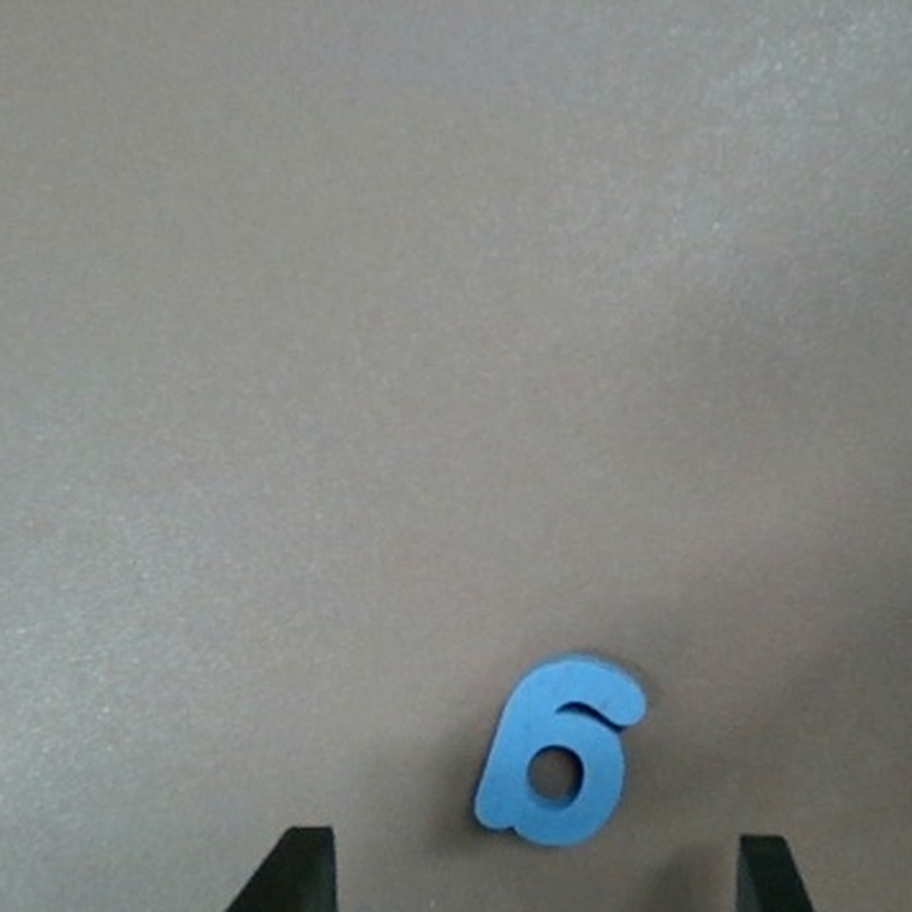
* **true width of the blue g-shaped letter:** 23 mm
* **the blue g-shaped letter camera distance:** 169 mm
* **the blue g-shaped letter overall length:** 34 mm
